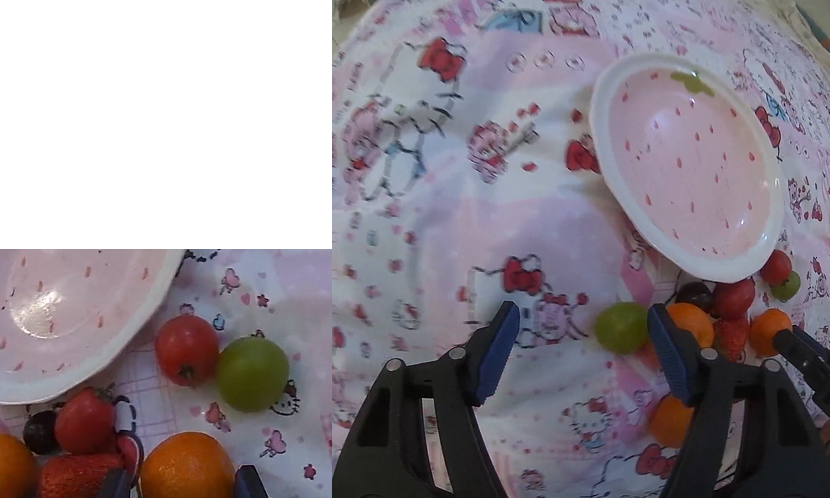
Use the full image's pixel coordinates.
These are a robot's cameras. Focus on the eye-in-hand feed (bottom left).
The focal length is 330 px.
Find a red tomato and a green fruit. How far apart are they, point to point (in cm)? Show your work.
Red tomato: pixel (186, 350), depth ≈ 14.0 cm
Green fruit: pixel (252, 373), depth ≈ 13.1 cm
Gap across the image ≈ 2.8 cm
Depth gap = 14.0 − 13.1 = 0.9 cm
Distance = √(gap across the image² + depth gap²) = √(2.8² + 0.9²) = 2.9 cm
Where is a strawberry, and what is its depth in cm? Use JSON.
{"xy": [72, 480], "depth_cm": 14.5}
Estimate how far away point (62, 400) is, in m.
0.183
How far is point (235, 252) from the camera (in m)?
0.158
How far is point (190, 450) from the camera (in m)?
0.121
